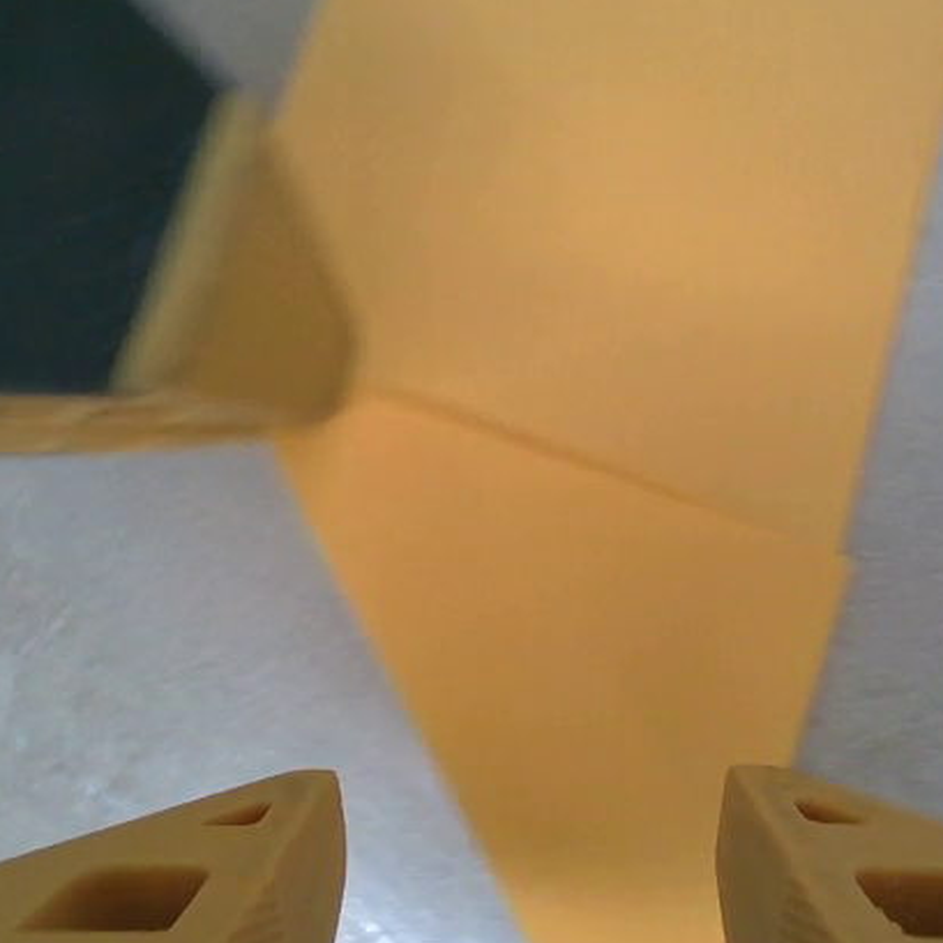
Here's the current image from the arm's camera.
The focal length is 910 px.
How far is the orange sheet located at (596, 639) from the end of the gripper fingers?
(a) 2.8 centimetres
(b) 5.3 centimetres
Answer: b
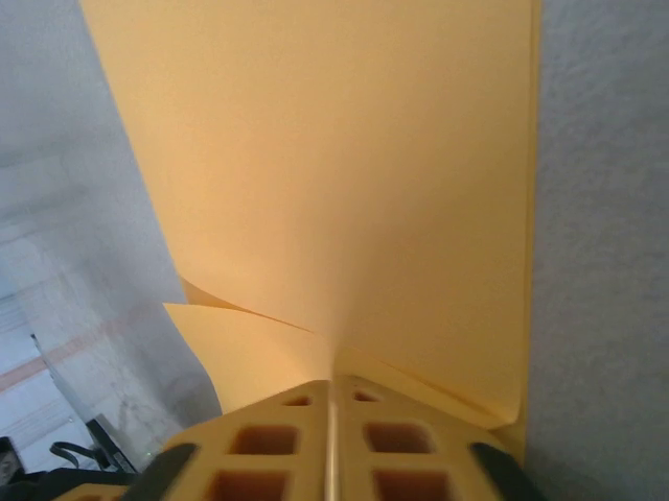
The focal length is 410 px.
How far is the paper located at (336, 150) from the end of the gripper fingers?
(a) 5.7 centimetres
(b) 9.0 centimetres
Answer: a
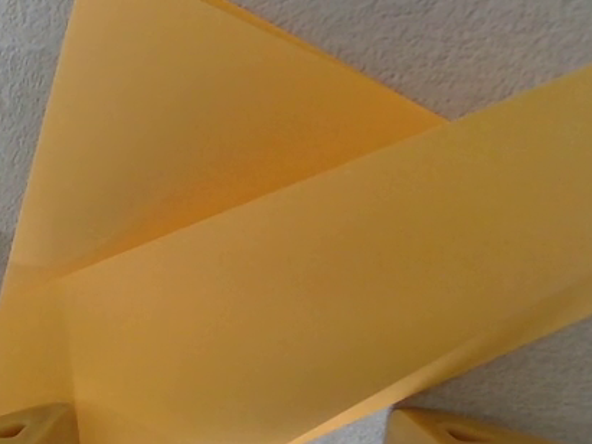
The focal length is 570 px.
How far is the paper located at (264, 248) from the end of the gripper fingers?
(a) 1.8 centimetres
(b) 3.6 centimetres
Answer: b
